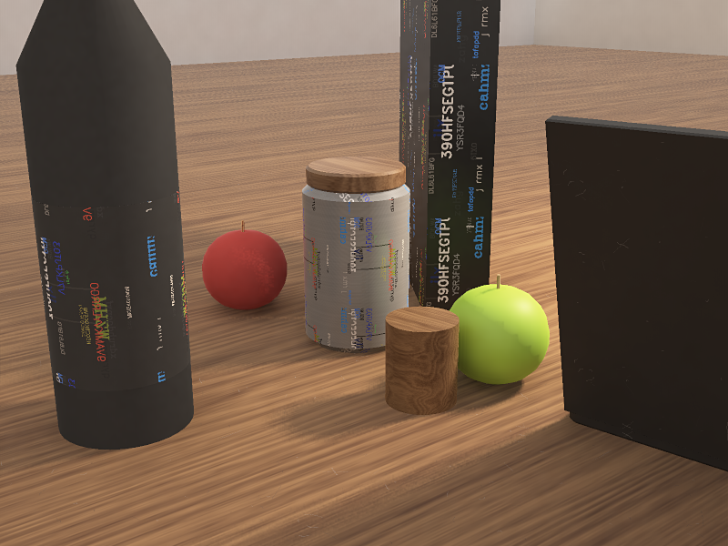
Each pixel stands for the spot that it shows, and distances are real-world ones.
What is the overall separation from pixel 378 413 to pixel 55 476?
0.21 m

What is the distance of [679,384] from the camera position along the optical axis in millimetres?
523

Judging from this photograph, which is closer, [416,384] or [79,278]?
[79,278]

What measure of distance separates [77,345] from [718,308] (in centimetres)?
36.9

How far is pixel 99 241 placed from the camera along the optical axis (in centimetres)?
51.9

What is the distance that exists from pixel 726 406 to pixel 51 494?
38.7cm

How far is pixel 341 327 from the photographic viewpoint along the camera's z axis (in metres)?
0.70

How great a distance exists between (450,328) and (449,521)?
14.8 cm

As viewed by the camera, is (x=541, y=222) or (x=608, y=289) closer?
(x=608, y=289)

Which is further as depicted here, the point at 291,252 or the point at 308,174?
the point at 291,252

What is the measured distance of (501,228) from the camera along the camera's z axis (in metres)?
1.07

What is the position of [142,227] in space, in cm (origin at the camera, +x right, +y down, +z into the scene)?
(-13.0, -2.7, 52.7)

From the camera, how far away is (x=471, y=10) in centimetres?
71.0

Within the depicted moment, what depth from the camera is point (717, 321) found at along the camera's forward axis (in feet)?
1.60

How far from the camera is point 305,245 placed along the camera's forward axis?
0.70m

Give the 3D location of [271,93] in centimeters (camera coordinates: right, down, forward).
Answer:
(-25.7, -49.9, 249.0)

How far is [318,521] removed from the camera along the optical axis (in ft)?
1.58
